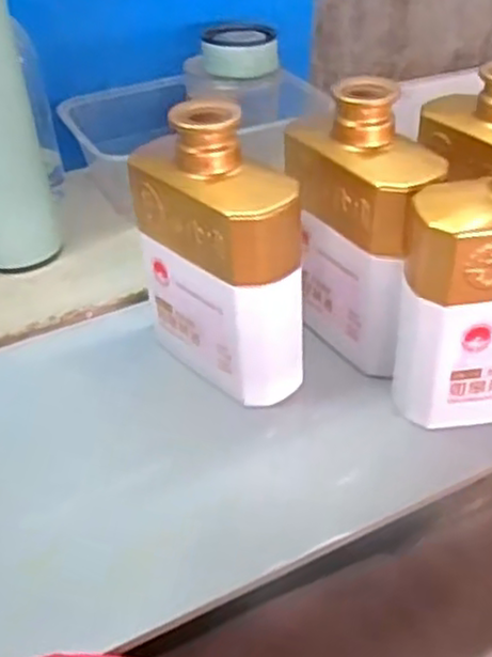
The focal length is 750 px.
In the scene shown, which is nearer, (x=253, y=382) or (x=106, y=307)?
(x=253, y=382)

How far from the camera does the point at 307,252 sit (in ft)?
1.567

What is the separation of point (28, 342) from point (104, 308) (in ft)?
0.185

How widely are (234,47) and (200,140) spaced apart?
256 millimetres

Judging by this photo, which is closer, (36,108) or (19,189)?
(19,189)

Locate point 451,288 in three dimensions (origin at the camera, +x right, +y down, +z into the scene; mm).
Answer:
(103, -20, 372)

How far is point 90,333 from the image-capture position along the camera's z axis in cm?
53.6

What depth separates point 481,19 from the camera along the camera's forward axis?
2.707ft

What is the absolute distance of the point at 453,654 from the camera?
447 millimetres

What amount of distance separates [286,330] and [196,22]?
0.377 meters

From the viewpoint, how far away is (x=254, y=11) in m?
0.702

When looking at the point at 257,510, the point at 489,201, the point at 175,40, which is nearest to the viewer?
the point at 489,201

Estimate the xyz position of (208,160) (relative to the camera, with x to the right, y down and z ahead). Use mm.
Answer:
(-19, -88, 400)

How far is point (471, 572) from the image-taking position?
48.7 cm

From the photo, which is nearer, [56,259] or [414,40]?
[56,259]

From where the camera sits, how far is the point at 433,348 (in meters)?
0.401

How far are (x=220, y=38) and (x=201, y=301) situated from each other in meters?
0.293

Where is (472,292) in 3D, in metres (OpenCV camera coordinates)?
(0.114, -0.018, 0.372)

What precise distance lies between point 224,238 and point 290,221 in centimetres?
3.7

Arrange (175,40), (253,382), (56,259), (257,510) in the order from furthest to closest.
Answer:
(175,40)
(56,259)
(257,510)
(253,382)

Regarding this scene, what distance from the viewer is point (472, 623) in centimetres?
46.1

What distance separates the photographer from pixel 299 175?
44.5 centimetres

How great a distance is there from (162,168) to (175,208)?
0.023 metres
